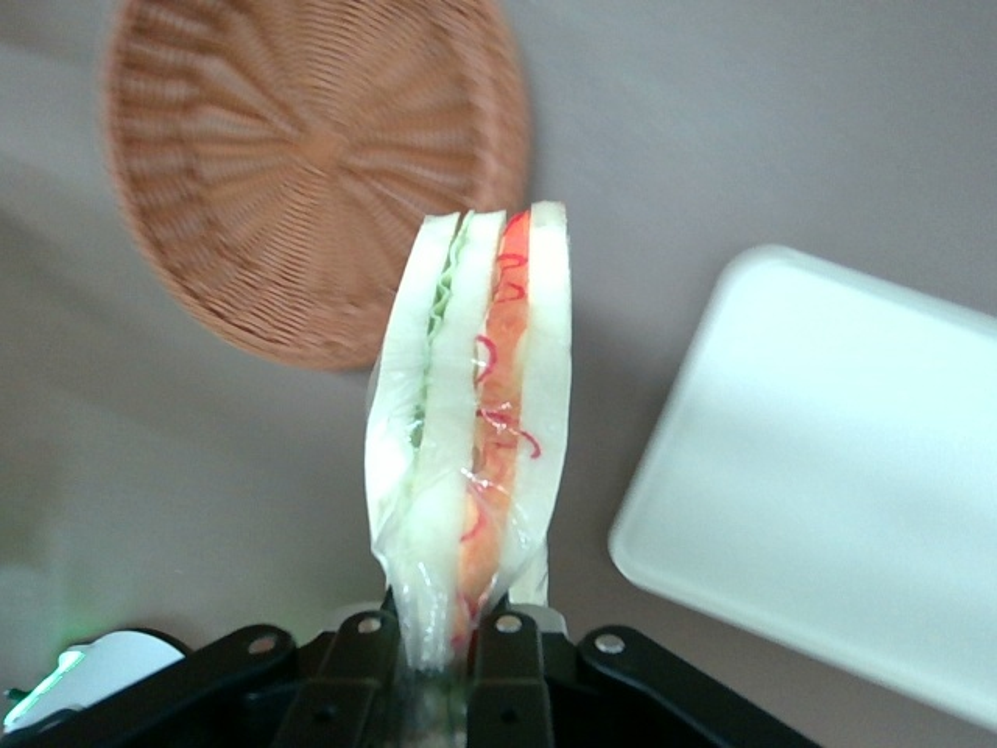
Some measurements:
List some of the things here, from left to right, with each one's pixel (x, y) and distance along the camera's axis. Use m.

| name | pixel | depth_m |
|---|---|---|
| brown wicker basket | [278, 164] | 0.431 |
| white plastic tray | [817, 476] | 0.425 |

